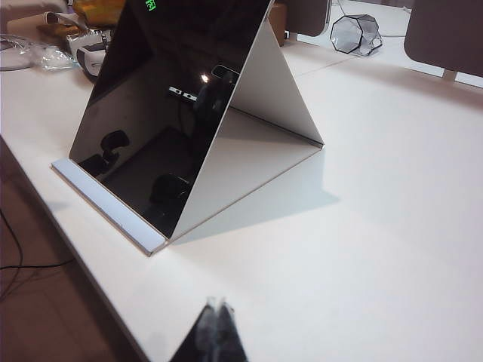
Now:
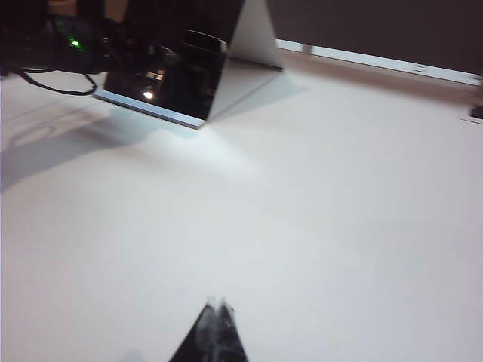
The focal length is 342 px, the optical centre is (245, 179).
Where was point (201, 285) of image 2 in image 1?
[348, 308]
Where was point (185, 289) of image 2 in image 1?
[331, 308]
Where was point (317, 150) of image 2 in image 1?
[470, 187]
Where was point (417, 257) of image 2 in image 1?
out of view
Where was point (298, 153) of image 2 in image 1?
[447, 187]
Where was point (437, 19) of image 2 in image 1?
out of view
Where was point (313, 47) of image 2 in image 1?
[457, 73]
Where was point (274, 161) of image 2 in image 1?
[420, 191]
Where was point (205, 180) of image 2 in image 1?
[346, 200]
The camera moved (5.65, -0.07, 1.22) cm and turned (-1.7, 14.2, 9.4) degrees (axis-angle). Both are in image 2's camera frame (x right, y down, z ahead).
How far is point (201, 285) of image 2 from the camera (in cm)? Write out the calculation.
In image 1: (348, 308)
Lens distortion: small
Corrected for the turn = (348, 308) rotated by (1.7, -14.2, -9.4) degrees = (278, 280)
Shift in x = 278 - 201 = 77 px
Pixels from centre = 278 - 245 = 33 px
Depth = (focal length * move right - pixels from centre * move ahead) / shift = (342 * 5.65 - 33 * 1.22) / 77 = (1932.3 - 40.26) / 77 = 1892.04 / 77 = 24.6 cm
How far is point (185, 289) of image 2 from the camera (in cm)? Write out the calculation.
In image 1: (331, 308)
Lens distortion: small
Corrected for the turn = (331, 308) rotated by (1.7, -14.2, -9.4) degrees = (262, 284)
Shift in x = 262 - 185 = 77 px
Pixels from centre = 262 - 245 = 17 px
Depth = (focal length * move right - pixels from centre * move ahead) / shift = (342 * 5.65 - 17 * 1.22) / 77 = (1932.3 - 20.74) / 77 = 1911.56 / 77 = 24.8 cm
